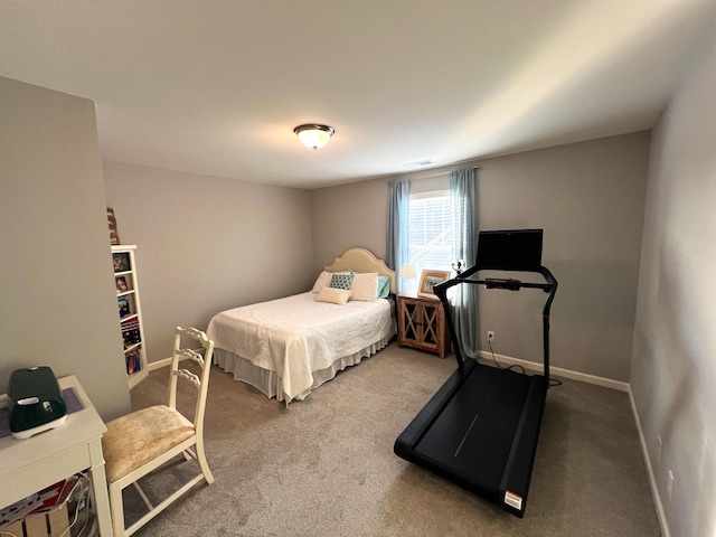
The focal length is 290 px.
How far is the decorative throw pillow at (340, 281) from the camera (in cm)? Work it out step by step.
Endpoints: (330, 280), (353, 280)
Real size ~ 34.0 cm
Size in the image = 353 - 330 = 23 px
Distance = focal length * real size / size in the image = 290 * 34.0 / 23 = 428.7 cm
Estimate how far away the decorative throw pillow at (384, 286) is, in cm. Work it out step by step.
Endpoints: (384, 275), (383, 298)
Real size ~ 34.1 cm
Size in the image = sqrt((384 - 383)**2 + (298 - 275)**2) = 23 px
Distance = focal length * real size / size in the image = 290 * 34.1 / 23 = 430.0 cm
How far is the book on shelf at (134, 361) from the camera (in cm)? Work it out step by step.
Endpoints: (132, 349), (135, 373)
Real size ~ 26.3 cm
Size in the image = sqrt((135 - 132)**2 + (373 - 349)**2) = 24 px
Distance = focal length * real size / size in the image = 290 * 26.3 / 24 = 317.8 cm
